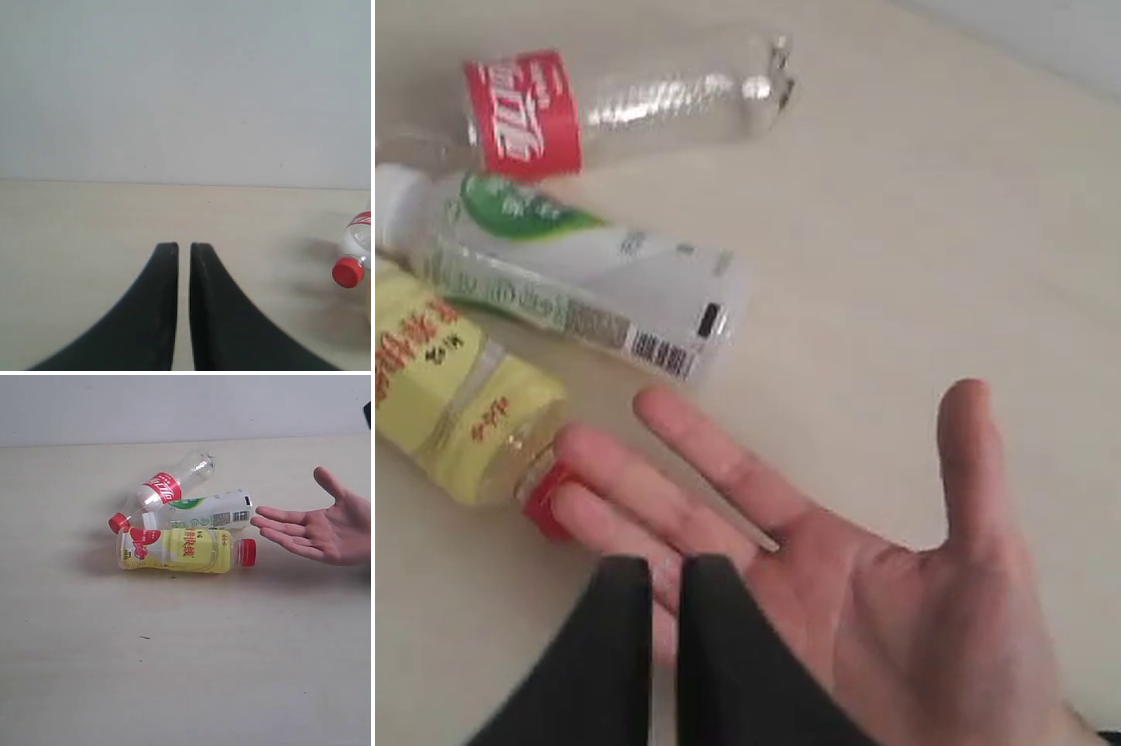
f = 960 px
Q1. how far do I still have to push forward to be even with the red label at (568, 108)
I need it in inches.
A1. ~13.8 inches

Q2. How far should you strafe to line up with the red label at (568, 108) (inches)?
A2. 1.6 inches to the left

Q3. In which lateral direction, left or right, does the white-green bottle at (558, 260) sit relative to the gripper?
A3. left

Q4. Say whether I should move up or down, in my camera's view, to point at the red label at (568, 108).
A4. up

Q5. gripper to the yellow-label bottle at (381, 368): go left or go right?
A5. left

